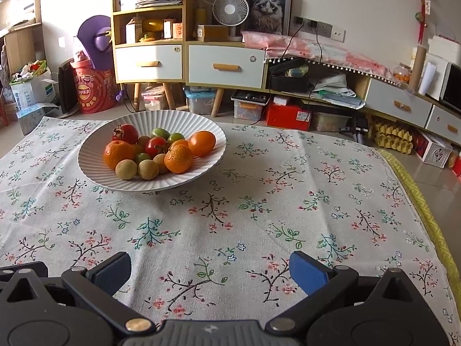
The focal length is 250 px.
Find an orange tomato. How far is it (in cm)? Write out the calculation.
Location: (201, 142)
Opposite edges: (195, 132), (209, 153)
Span in the image = √((209 − 195)² + (153 − 132)²) = 25 px
True span ≈ 3.2 cm
Distance from the camera = focal length × true span / span in the image = 250 × 3.2 / 25 = 32.0 cm
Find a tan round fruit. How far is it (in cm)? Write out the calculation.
Location: (149, 169)
Opposite edges: (138, 170), (159, 170)
Span in the image = 159 − 138 = 21 px
True span ≈ 2.6 cm
Distance from the camera = focal length × true span / span in the image = 250 × 2.6 / 21 = 31.0 cm
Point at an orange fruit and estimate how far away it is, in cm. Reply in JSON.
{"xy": [117, 150], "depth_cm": 29.3}
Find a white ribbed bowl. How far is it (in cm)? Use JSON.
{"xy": [187, 123], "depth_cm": 38.5}
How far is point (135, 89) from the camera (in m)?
1.19
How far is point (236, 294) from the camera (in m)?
0.21
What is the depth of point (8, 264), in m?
0.21
